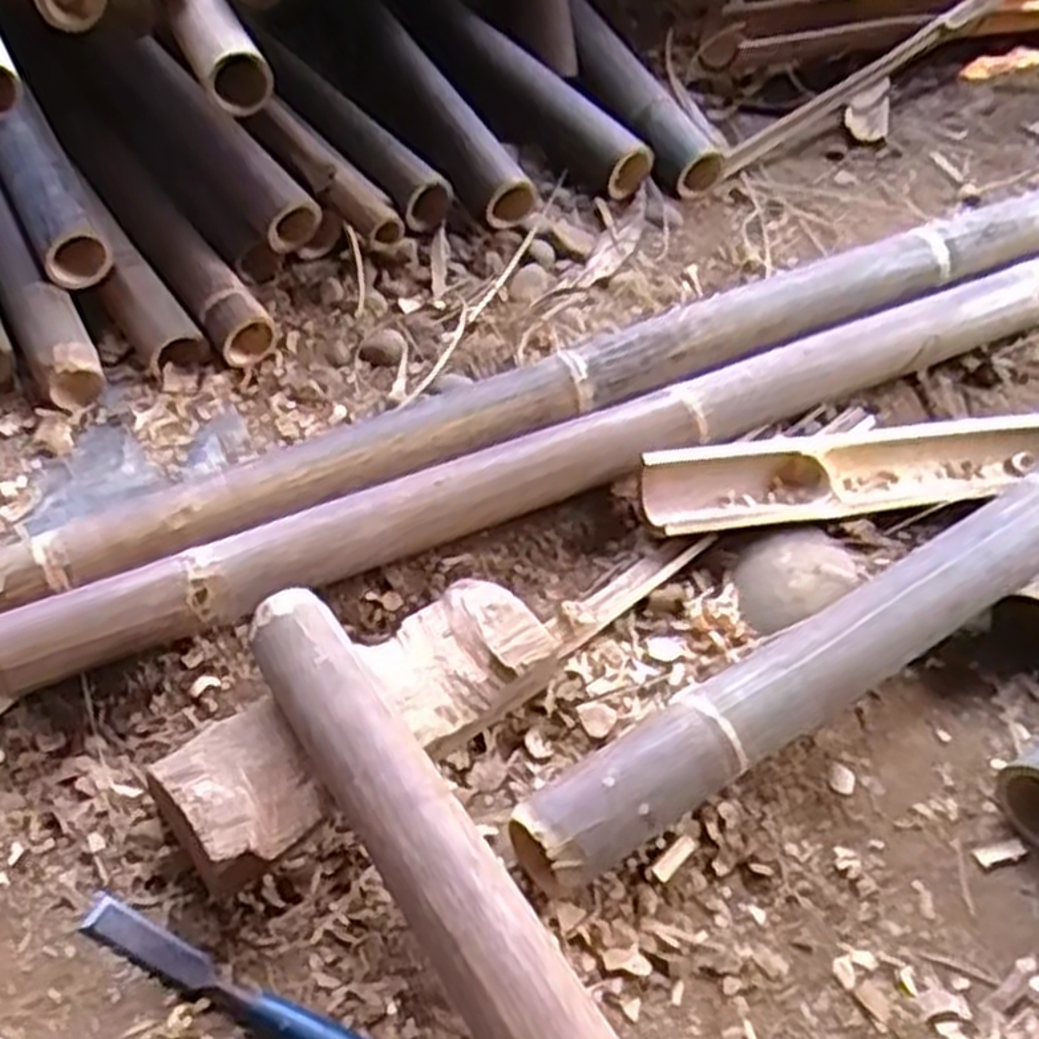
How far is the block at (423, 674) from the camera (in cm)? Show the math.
Endpoints: (174, 835), (525, 601)
Physical span ≈ 29.7 cm
Span in pixels = √((525 − 174)² + (835 − 601)²) = 422 px
Focal length ≈ 1070 px
Depth = focal length × physical span ÷ span in pixels = 1070 × 29.7 ÷ 422 = 75.3 cm
